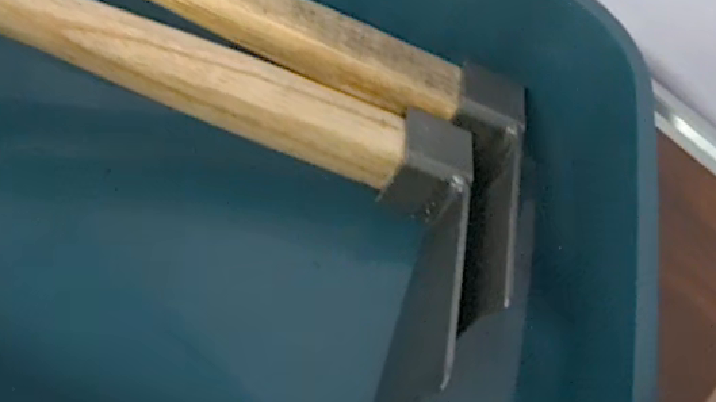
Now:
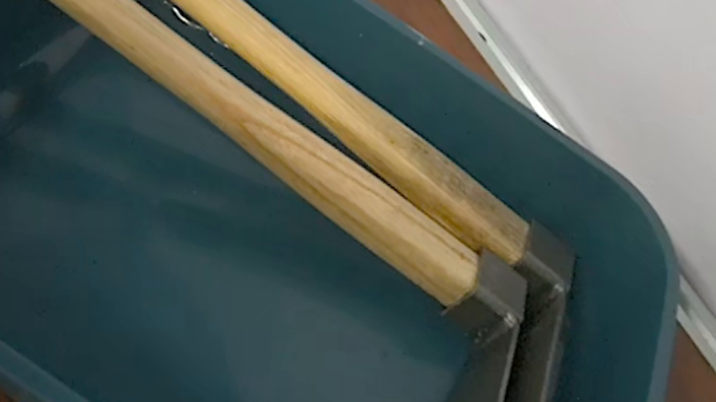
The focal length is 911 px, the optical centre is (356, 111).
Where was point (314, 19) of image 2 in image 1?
out of view
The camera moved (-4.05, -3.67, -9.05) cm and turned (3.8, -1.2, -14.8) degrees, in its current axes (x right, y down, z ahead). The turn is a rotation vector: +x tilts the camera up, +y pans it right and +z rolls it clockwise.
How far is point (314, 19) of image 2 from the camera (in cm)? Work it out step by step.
Same point in image 1: out of view, so can't triangulate
Depth by eye ~ 49.8 cm
